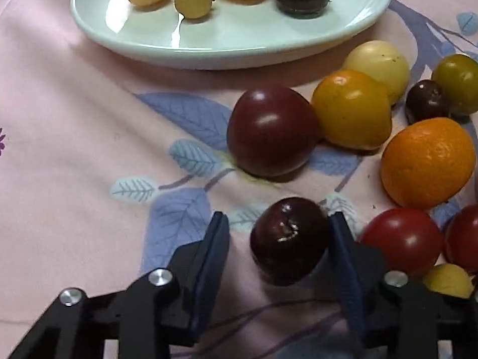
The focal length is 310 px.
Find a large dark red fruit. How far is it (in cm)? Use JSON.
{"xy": [272, 132], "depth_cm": 12.0}
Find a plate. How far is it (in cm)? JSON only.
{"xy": [239, 34], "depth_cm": 19.5}
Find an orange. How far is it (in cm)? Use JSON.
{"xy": [429, 161], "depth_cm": 11.4}
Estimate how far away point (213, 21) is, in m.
0.203
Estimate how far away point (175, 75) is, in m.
0.175
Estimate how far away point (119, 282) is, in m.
0.105
